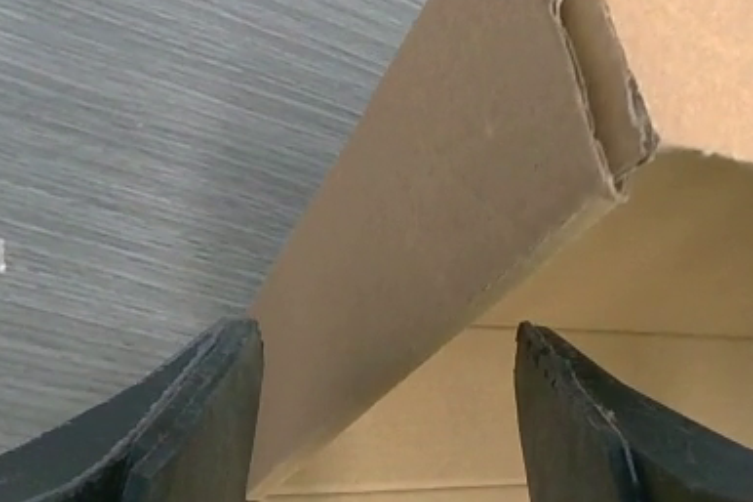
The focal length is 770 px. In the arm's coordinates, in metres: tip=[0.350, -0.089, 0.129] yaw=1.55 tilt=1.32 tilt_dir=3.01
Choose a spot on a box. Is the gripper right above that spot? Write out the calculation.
Box: at (668, 131)
Spot straight below the gripper: (386, 342)
Gap right in the image: about 0.006 m
Gap up in the image: about 0.007 m
Image right, in the arm's axes = (cos(yaw), sin(yaw)) = (cos(1.55), sin(1.55)) = (0.021, 1.000)
Image up, in the arm's axes = (-sin(yaw), cos(yaw)) = (-1.000, 0.021)
Move = gap right * image right + gap up * image up = 0.006 * (0.021, 1.000) + 0.007 * (-1.000, 0.021) = (-0.007, 0.006) m
New position = tip + move = (0.350, -0.089) + (-0.007, 0.006) = (0.343, -0.083) m
Length of the move = sqrt((-0.007)^2 + 0.006^2) = 0.009 m
Lined up (within 0.02 m)? 0.009 < 0.02, so yes
